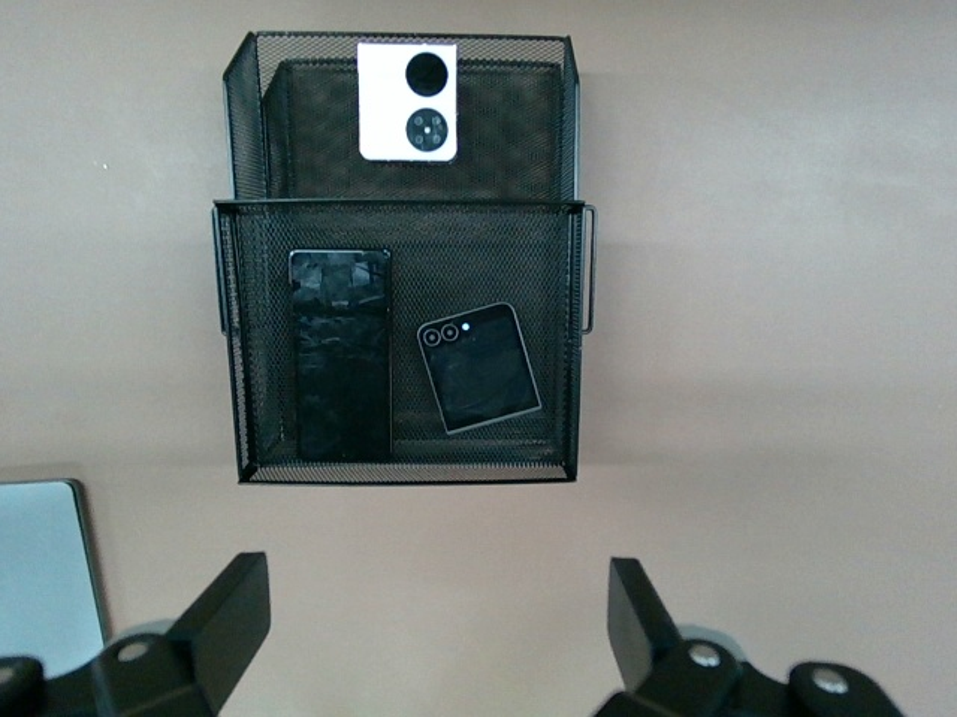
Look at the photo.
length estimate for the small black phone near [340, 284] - 6.0in
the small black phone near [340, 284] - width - 2.7in
